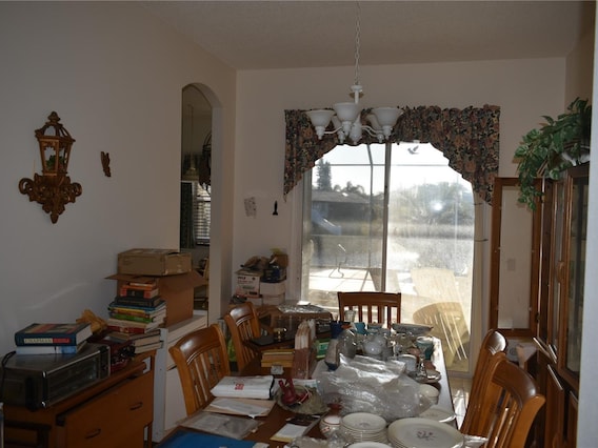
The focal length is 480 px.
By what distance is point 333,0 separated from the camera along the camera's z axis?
3.15 m

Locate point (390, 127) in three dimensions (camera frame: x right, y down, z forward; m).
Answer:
(0.51, -0.54, 2.68)

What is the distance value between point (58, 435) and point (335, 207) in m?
3.28

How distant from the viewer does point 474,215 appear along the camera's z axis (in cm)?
441

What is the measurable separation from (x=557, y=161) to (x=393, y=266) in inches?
93.6

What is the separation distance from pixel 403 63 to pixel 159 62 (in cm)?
225

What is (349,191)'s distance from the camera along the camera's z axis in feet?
15.6

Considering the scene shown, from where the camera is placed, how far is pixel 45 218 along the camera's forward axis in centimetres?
251

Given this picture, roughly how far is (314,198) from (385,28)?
181 cm

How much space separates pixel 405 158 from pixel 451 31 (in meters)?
1.29

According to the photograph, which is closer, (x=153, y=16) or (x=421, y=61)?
(x=153, y=16)

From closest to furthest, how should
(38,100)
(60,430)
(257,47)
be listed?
1. (60,430)
2. (38,100)
3. (257,47)

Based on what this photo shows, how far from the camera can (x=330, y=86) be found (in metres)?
4.69

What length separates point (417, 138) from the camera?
4.36 m

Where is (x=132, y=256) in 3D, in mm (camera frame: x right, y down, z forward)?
(-1038, 200, 3001)

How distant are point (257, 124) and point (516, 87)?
2488 mm

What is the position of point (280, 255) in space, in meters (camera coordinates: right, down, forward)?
(-0.18, 0.31, 4.73)

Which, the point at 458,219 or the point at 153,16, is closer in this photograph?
the point at 153,16

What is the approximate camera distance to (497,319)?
165 inches

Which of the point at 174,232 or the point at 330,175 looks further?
the point at 330,175

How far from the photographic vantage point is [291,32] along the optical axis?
3771 mm

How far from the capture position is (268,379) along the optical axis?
1925 mm

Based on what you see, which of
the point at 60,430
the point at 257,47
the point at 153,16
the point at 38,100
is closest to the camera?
the point at 60,430
